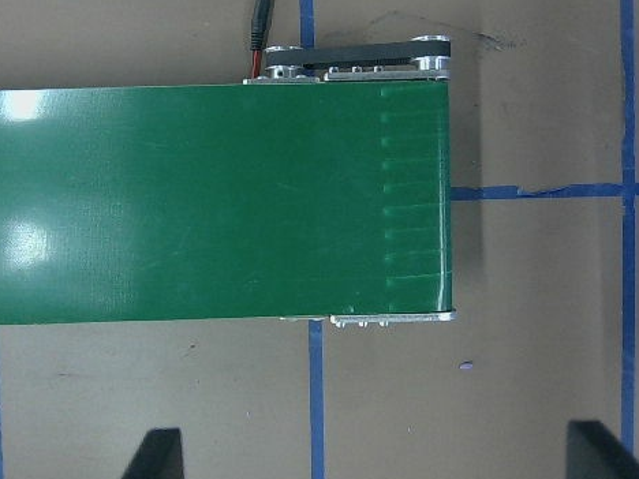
What is the depth value of pixel (478,142)? (Unit: cm) Reply in plain English.
From where the picture was taken, pixel (478,142) is about 46.8 cm away.

What is the depth value of pixel (499,167)? (Unit: cm) Reply in plain English.
From where the picture was taken, pixel (499,167) is about 47.0 cm away.

What is the depth value of pixel (299,146)? (Unit: cm) Reply in plain English.
From where the picture was taken, pixel (299,146) is about 40.1 cm away.

What is the depth value of pixel (612,100)? (Unit: cm) Reply in plain English.
From where the picture was taken, pixel (612,100) is about 46.4 cm away.

What is the depth value of pixel (331,164)? (Unit: cm) Reply in plain English.
From where the picture was taken, pixel (331,164) is about 40.3 cm away.

What is the depth value of pixel (295,378)? (Unit: cm) Reply in plain English.
From where the picture was taken, pixel (295,378) is about 48.7 cm away.

Please determine how far apart pixel (612,100) and pixel (299,146) are. (Unit: cm) Reply in plain English.
Measured point to point, pixel (612,100) and pixel (299,146) are 24.5 cm apart.

